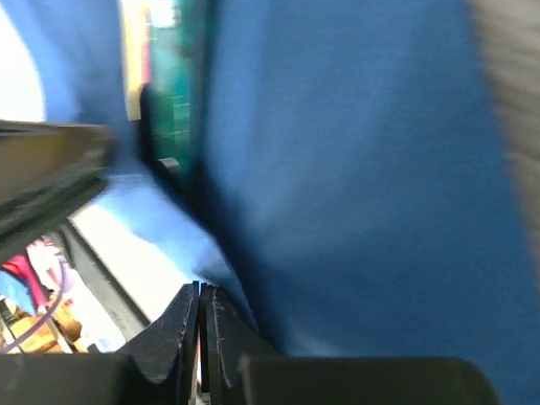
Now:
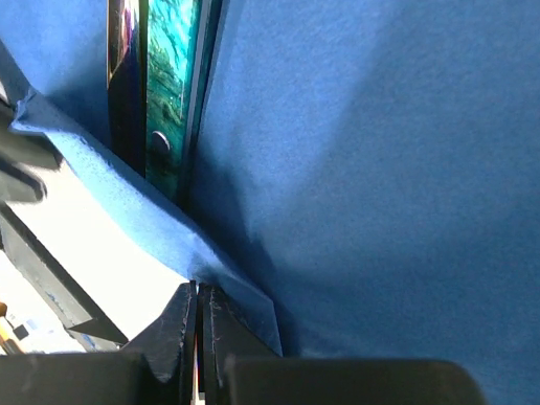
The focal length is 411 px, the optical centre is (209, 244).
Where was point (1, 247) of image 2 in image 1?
[73, 266]
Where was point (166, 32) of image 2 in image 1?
moved
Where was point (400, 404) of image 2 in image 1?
on the gripper
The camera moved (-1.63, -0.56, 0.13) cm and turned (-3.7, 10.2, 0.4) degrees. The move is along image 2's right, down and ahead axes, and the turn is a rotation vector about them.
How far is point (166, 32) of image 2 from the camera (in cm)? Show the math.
In image 1: it moved, so can't triangulate
Depth ≈ 8.2 cm
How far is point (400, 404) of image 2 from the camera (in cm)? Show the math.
In image 1: it moves with the camera, so can't triangulate
Depth ≈ 3.2 cm
